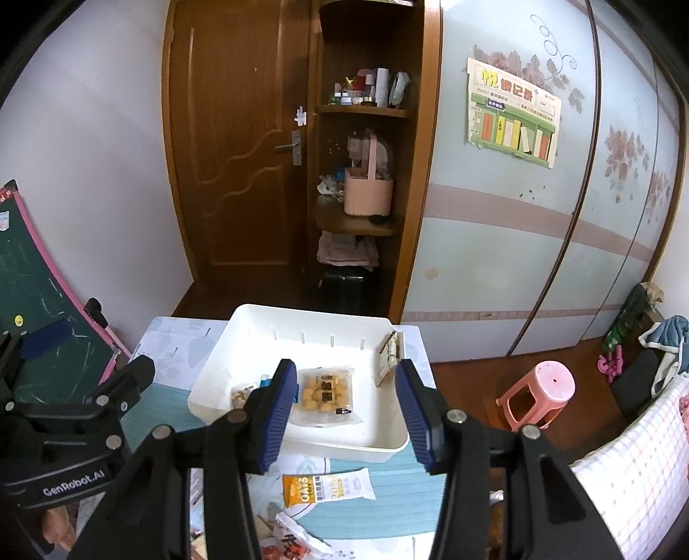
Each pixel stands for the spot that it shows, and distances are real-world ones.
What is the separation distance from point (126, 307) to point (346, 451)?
1.259 meters

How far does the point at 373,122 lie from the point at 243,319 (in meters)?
1.033

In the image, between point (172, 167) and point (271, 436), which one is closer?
point (271, 436)

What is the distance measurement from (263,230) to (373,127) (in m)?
0.862

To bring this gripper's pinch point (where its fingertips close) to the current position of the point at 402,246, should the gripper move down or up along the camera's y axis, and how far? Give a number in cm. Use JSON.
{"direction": "up", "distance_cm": 20.2}

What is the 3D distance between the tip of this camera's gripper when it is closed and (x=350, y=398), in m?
0.291

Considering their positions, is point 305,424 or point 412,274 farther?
point 412,274

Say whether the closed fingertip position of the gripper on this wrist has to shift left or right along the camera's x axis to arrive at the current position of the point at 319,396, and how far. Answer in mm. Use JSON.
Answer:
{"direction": "left", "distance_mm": 42}

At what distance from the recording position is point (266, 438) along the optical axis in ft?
0.239

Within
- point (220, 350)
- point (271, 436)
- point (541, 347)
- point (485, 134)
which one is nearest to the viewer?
point (271, 436)

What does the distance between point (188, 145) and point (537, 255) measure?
1.857 metres

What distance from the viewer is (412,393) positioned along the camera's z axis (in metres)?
0.093

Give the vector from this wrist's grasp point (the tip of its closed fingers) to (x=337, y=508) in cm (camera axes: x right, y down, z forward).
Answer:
(-1.2, 26.0, 15.1)

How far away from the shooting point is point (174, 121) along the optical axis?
1.004m

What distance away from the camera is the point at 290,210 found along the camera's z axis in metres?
1.414

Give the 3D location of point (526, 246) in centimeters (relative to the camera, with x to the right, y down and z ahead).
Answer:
(73.8, -20.4, 87.3)

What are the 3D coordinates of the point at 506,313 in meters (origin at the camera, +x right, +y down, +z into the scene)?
(0.778, 0.082, 1.101)

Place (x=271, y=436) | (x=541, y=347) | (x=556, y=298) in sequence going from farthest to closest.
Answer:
(x=541, y=347), (x=556, y=298), (x=271, y=436)

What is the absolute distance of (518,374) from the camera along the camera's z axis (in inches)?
48.43

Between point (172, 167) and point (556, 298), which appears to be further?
point (172, 167)

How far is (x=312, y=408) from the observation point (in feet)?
1.228

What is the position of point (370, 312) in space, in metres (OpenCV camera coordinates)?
(0.127, 0.080, 1.338)

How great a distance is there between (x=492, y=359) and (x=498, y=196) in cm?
96.7

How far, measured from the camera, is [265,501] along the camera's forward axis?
0.278m

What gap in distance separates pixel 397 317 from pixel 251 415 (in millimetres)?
984

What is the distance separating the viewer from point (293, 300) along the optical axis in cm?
164.8

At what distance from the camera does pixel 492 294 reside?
102.2 centimetres
